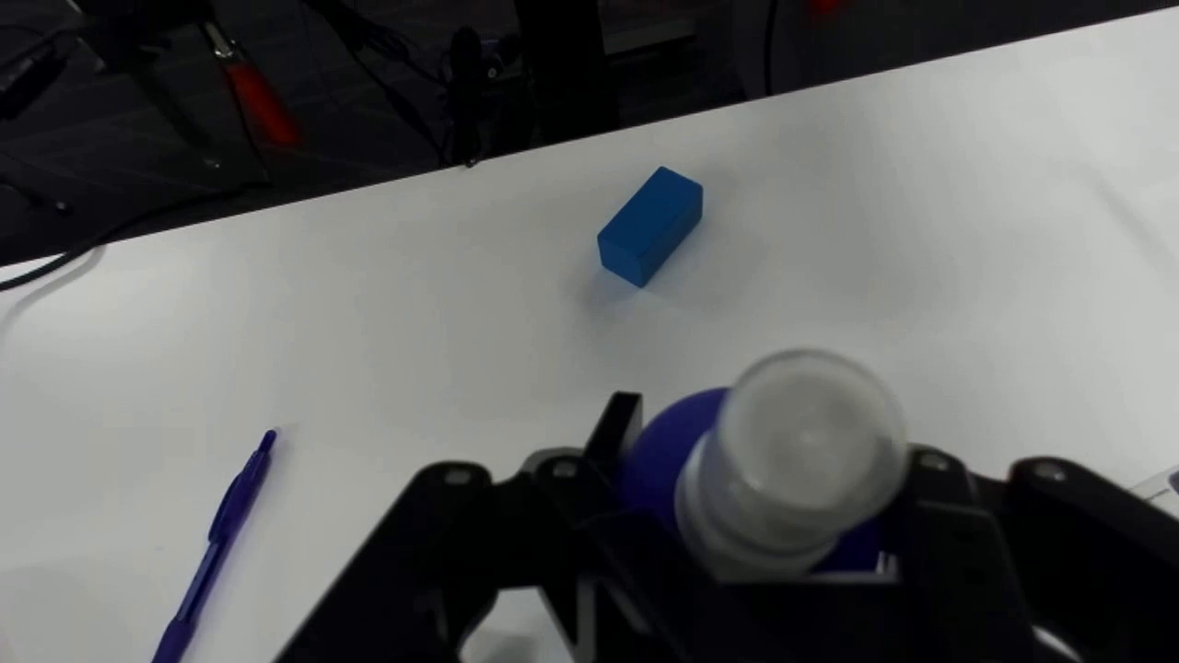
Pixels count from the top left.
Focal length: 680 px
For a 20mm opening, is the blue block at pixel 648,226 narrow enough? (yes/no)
no
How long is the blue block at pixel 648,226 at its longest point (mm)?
68mm
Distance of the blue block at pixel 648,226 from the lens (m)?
0.369m
